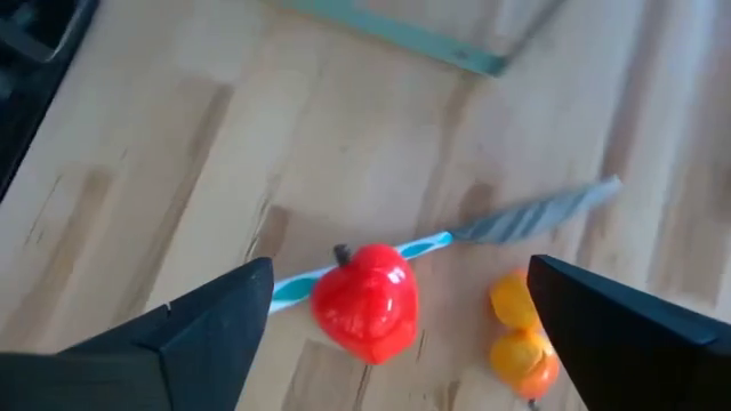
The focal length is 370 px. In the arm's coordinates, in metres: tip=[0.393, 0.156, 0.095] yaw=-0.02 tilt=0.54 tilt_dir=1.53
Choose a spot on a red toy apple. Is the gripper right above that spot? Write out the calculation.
Red toy apple: pixel (366, 299)
Where the gripper would land: (391, 270)
Error right in the picture ≈ -0.012 m
Error up in the picture ≈ -0.014 m
Picture right, in the arm's axes = (cos(yaw), sin(yaw)) = (cos(-0.02), sin(-0.02)) = (1.000, -0.020)
Picture up, in the arm's axes = (-sin(yaw), cos(yaw)) = (0.020, 1.000)
Move = error right × picture right + error up × picture up = -0.012 × (1.000, -0.020) + (-0.014) × (0.020, 1.000) = (-0.012, -0.014) m
New position = tip + move = (0.393, 0.156) + (-0.012, -0.014) = (0.381, 0.142) m
Distance to move = √((-0.012)² + (-0.014)²) = 0.018 m
Lined up (within 0.02 m)? 0.018 < 0.02, so yes
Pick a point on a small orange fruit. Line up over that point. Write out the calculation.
Small orange fruit: pixel (520, 336)
Where the gripper would land: (391, 270)
Error right in the picture ≈ 0.066 m
Error up in the picture ≈ -0.033 m
Picture right, in the arm's axes = (cos(yaw), sin(yaw)) = (cos(-0.02), sin(-0.02)) = (1.000, -0.020)
Picture up, in the arm's axes = (-sin(yaw), cos(yaw)) = (0.020, 1.000)
Move = error right × picture right + error up × picture up = 0.066 × (1.000, -0.020) + (-0.033) × (0.020, 1.000) = (0.065, -0.034) m
New position = tip + move = (0.393, 0.156) + (0.065, -0.034) = (0.458, 0.122) m
Distance to move = √(0.065² + (-0.034)²) = 0.073 m
Lined up before the move (within 0.02 m)? 0.073 ≥ 0.02, so no
